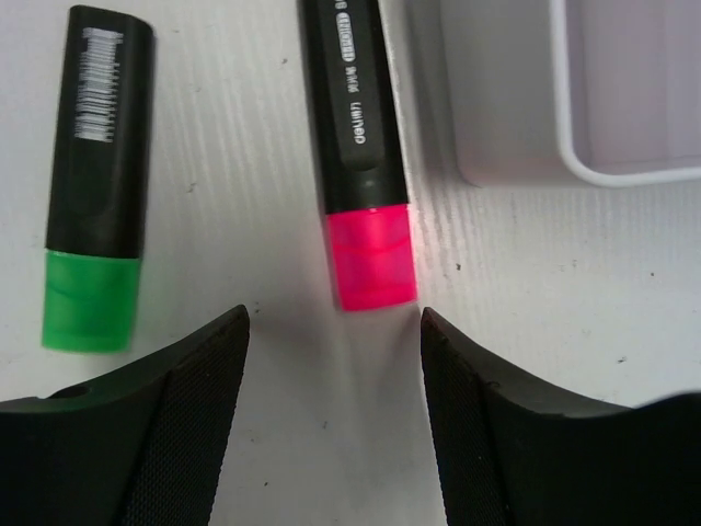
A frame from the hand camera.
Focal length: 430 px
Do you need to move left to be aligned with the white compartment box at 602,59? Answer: no
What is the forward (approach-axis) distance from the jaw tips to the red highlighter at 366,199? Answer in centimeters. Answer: 2
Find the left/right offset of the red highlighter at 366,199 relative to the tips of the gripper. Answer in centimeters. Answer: right: 1
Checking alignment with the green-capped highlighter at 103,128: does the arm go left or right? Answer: left
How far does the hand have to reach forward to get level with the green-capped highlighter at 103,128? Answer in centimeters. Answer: 3
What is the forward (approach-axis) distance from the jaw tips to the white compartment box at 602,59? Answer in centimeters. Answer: 6
